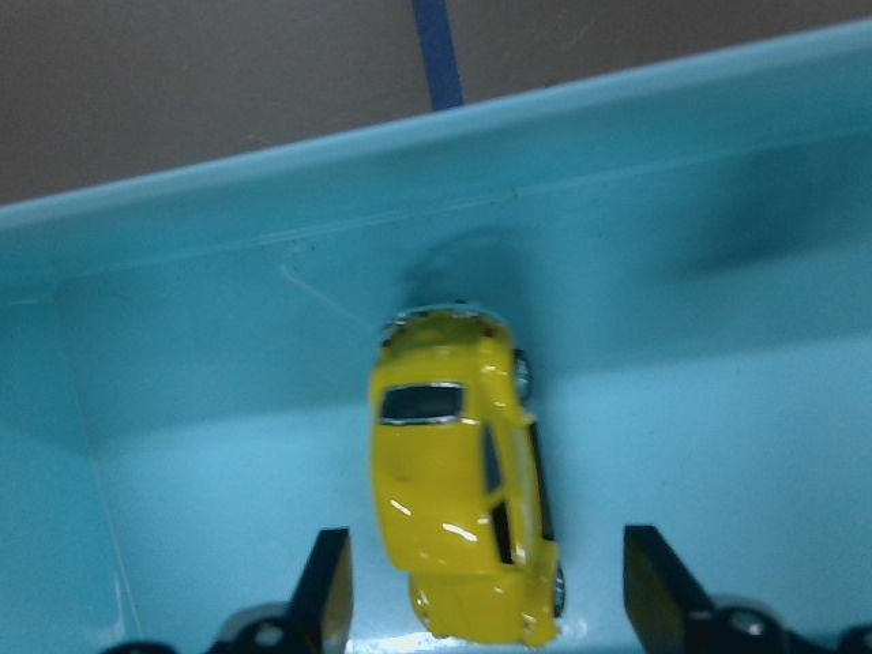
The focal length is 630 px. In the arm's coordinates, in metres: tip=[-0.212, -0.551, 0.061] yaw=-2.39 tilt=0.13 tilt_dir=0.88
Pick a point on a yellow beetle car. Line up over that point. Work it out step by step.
Yellow beetle car: pixel (461, 500)
Going straight down, the gripper lands at: (488, 532)
Offset right in the image ≈ -0.007 m
Offset up in the image ≈ 0.009 m
Image right, in the arm's axes = (cos(yaw), sin(yaw)) = (cos(-2.39), sin(-2.39)) = (-0.731, -0.683)
Image up, in the arm's axes = (-sin(yaw), cos(yaw)) = (0.683, -0.731)
Move = offset right × image right + offset up × image up = -0.007 × (-0.731, -0.683) + 0.009 × (0.683, -0.731) = (0.011, -0.002) m
Target = tip + move = (-0.212, -0.551) + (0.011, -0.002) = (-0.201, -0.553) m
Length of the move = √(0.011² + (-0.002)²) = 0.011 m
Already lined up (within 0.02 m)? 0.011 < 0.02, so yes
